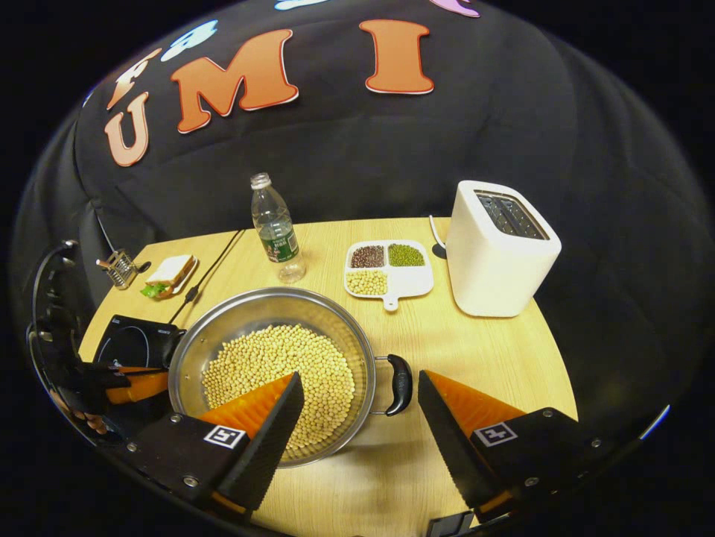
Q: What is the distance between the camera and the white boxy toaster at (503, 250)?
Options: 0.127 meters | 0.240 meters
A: 0.240 meters
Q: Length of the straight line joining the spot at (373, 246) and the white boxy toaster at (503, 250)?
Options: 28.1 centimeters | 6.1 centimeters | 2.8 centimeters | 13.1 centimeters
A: 28.1 centimeters
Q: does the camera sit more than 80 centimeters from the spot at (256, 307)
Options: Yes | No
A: No
